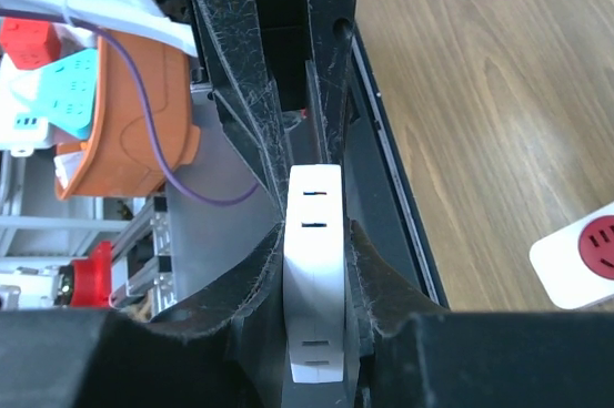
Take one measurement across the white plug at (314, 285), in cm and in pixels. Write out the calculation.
True size ≈ 6.7 cm
Endpoints: (314, 164), (314, 383)
Size in pixels = 383 − 164 = 219 px
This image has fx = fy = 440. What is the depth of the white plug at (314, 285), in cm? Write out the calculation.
Distance = focal length × true size / size in pixels = 440 × 6.7 / 219 = 13.5 cm
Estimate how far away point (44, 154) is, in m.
2.25
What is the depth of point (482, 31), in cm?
36.4
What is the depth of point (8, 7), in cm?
36.2
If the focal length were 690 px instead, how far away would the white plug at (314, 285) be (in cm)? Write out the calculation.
Distance = focal length × true size / size in pixels = 690 × 6.7 / 219 = 21.1 cm
